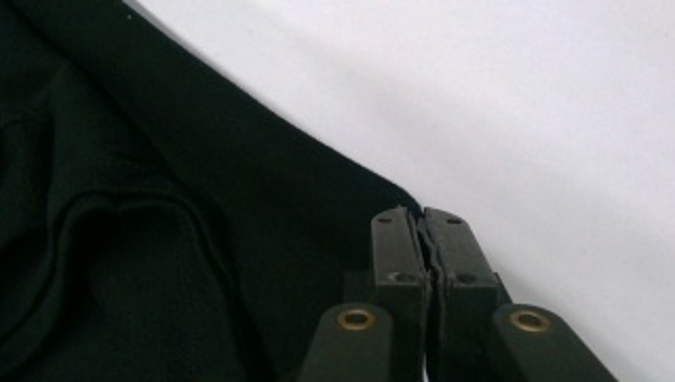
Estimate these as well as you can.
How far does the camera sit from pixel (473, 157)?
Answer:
Close to 19.2 centimeters.
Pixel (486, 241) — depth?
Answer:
It's about 17.3 centimeters away.
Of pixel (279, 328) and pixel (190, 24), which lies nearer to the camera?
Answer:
It looks like pixel (279, 328) is nearer.
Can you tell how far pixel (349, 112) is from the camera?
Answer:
I'd say 20.8 centimeters.
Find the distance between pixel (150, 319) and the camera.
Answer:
Around 17.1 centimeters.
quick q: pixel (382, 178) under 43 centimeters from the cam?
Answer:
yes
